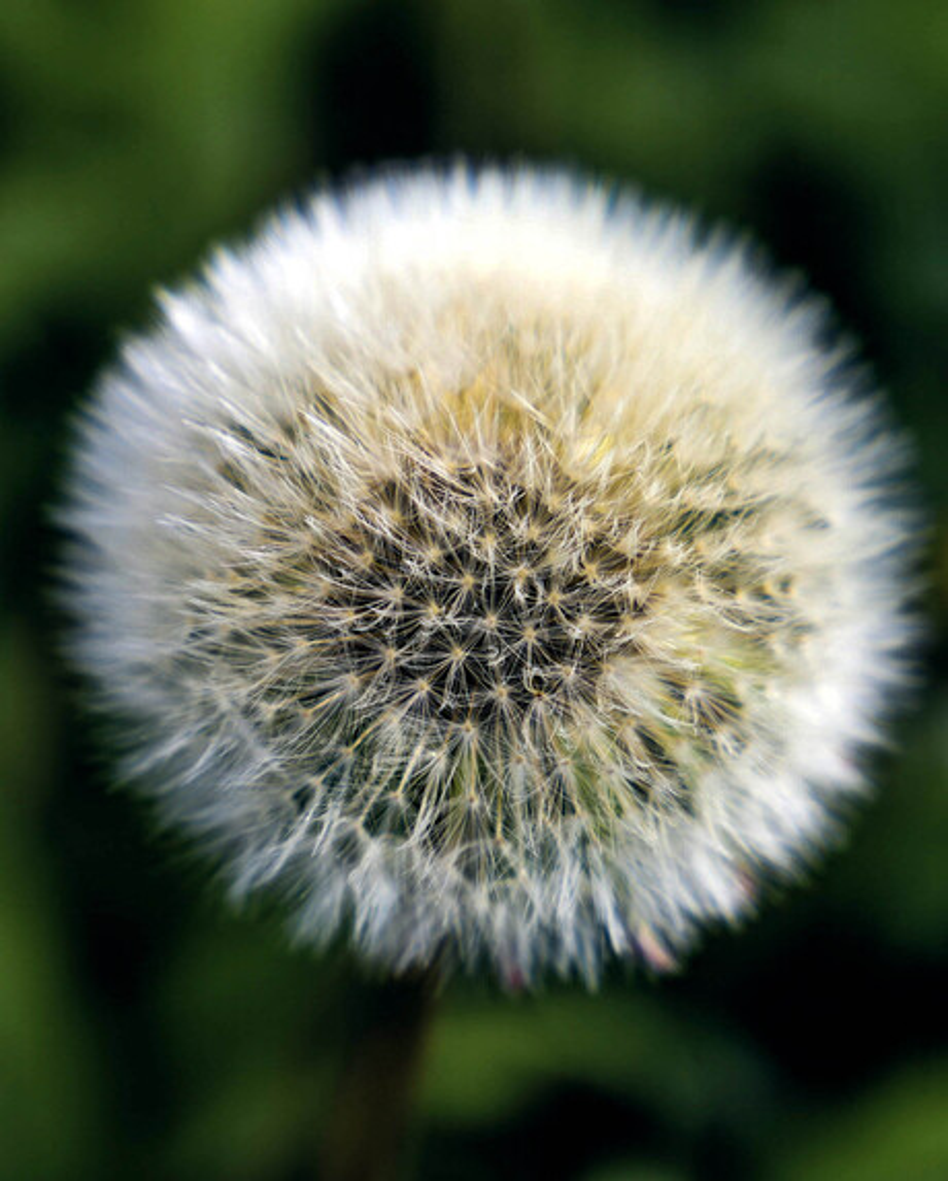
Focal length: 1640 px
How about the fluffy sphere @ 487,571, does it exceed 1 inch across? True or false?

true

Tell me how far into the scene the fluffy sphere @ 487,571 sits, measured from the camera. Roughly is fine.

around 3 inches

